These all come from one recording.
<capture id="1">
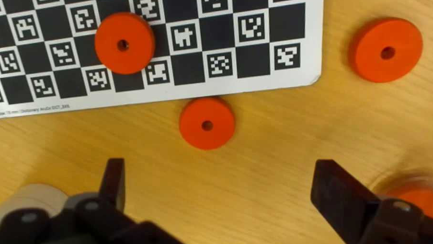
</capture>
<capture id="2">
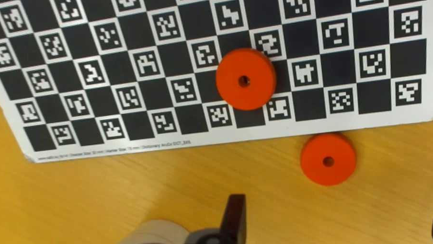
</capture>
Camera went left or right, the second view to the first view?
Right.
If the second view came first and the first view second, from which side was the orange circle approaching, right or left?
Right.
